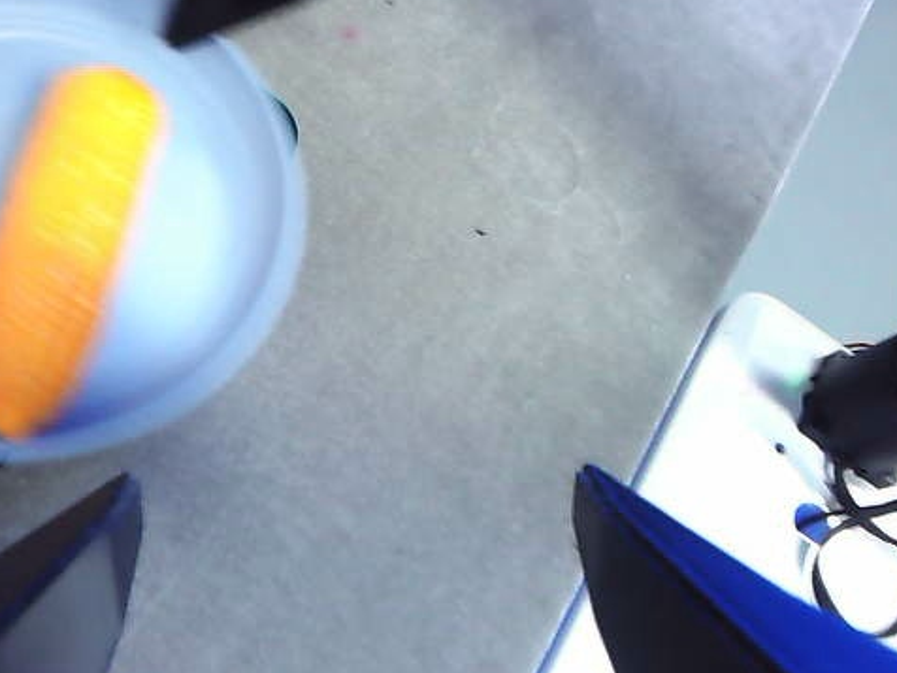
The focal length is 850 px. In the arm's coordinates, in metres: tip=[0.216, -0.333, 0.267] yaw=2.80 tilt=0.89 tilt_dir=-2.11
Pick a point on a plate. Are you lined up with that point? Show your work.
Plate: at (223, 287)
Spot straight below the gripper: (220, 666)
Error right in the image ≈ -0.013 m
Error up in the image ≈ 0.144 m
Image right, in the arm's axes = (cos(yaw), sin(yaw)) = (cos(2.80), sin(2.80)) = (-0.942, 0.335)
Image up, in the arm's axes = (-sin(yaw), cos(yaw)) = (-0.335, -0.942)
Move = error right * image right + error up * image up = -0.013 * (-0.942, 0.335) + 0.144 * (-0.335, -0.942) = (-0.036, -0.140) m
Target = tip + move = (0.216, -0.333) + (-0.036, -0.140) = (0.180, -0.473) m
Length of the move = sqrt((-0.036)^2 + (-0.140)^2) = 0.145 m
Lined up (within 0.02 m)? 0.145 >= 0.02, so no
